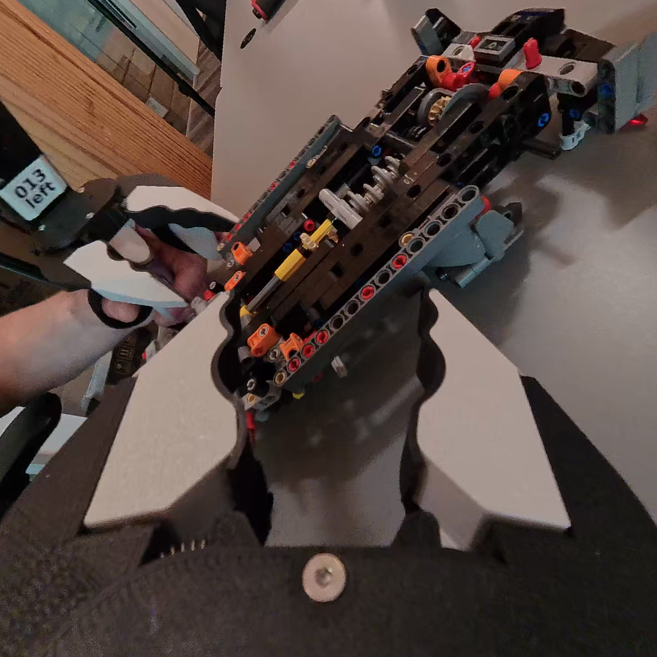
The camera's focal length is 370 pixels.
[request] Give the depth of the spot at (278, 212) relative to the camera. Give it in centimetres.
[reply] 19.2 centimetres
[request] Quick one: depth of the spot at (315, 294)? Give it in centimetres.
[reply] 15.3 centimetres
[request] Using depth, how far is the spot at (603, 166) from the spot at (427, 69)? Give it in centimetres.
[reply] 9.1 centimetres
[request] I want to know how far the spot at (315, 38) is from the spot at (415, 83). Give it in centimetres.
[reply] 29.1 centimetres
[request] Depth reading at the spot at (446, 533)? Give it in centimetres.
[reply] 7.0 centimetres
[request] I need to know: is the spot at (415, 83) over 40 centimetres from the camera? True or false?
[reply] False
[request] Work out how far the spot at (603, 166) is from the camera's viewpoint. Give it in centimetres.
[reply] 15.7 centimetres
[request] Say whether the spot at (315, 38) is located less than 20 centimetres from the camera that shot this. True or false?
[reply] False
